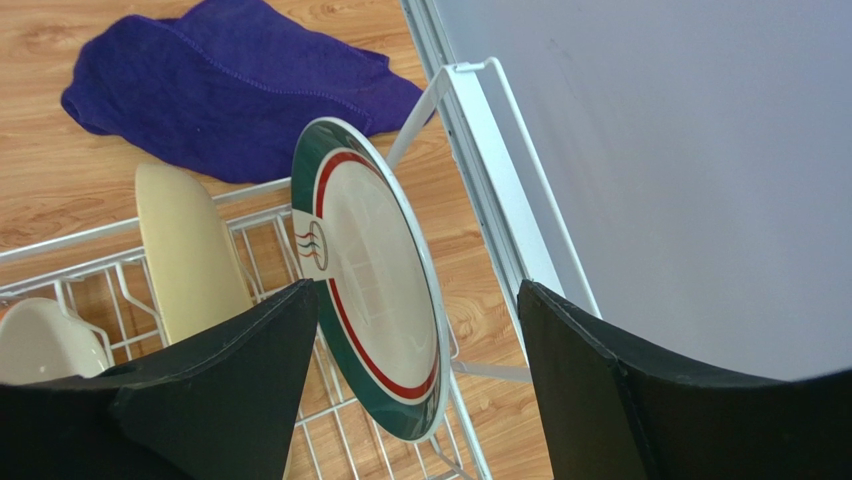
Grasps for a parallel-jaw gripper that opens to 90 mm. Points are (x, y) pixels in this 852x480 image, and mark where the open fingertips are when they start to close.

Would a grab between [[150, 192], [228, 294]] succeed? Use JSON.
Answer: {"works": false, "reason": "too_narrow"}

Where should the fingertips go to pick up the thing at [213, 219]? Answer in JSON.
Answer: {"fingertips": [[132, 248], [234, 216]]}

